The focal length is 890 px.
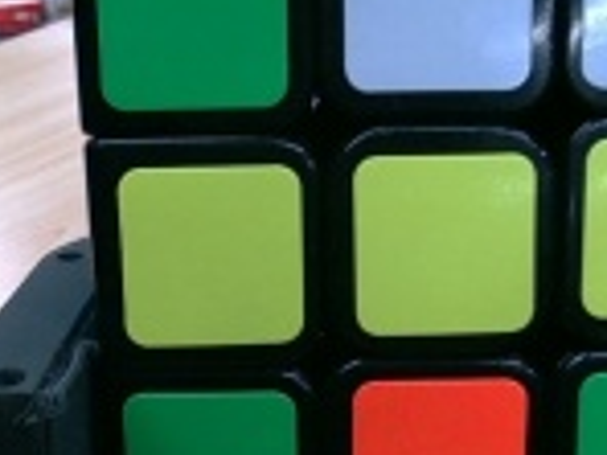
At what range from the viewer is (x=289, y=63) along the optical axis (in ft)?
0.262

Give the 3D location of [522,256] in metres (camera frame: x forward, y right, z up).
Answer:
(0.082, 0.020, -0.003)

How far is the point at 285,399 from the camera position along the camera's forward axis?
84 mm

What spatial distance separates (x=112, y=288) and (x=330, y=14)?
0.032 metres

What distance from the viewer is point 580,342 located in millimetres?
83

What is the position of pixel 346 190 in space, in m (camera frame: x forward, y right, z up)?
(0.081, 0.004, 0.003)

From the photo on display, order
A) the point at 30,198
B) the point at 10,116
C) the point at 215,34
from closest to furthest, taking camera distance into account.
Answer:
the point at 215,34, the point at 30,198, the point at 10,116

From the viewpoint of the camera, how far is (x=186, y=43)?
80 mm

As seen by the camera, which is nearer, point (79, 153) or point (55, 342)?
point (55, 342)

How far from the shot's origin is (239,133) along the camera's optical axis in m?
0.082

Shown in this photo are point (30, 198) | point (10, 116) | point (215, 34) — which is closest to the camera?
point (215, 34)

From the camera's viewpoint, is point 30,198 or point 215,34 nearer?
point 215,34

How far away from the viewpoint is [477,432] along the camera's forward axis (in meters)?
0.084

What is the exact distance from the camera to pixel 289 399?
0.276 feet

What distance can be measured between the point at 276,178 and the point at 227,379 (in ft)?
0.065

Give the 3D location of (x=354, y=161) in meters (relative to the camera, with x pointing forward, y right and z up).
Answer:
(0.081, 0.005, 0.006)

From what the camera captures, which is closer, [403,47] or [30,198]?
[403,47]

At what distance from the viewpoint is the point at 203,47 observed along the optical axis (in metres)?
0.080

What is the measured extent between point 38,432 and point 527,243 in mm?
46

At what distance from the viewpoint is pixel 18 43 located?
1.640ft

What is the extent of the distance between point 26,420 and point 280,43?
0.039 meters

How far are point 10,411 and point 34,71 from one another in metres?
0.420
